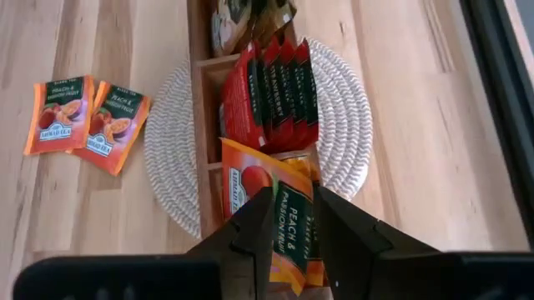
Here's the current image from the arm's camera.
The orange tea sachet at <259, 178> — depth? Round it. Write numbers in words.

fifteen centimetres

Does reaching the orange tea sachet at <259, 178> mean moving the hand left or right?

left

